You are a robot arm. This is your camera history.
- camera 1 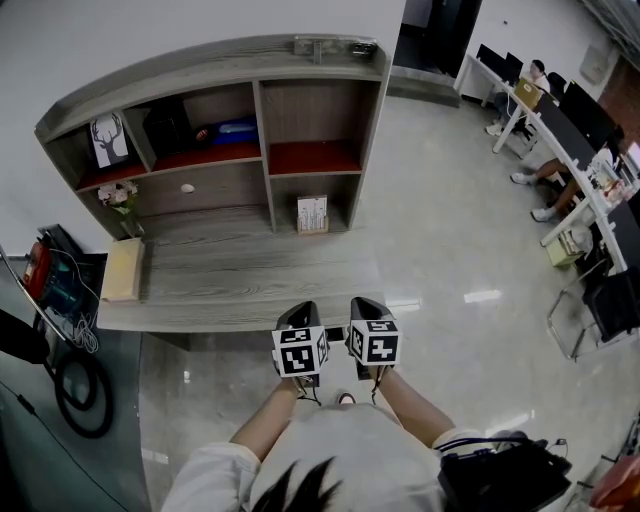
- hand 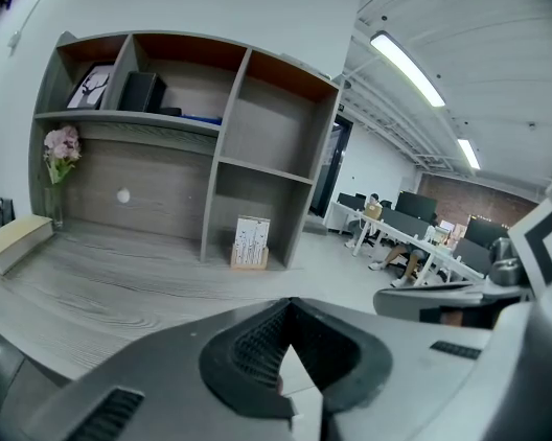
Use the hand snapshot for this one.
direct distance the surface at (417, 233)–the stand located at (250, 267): 7.2 feet.
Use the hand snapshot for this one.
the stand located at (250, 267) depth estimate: 1.4 feet.
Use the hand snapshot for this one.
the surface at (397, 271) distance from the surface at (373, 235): 3.1 feet.
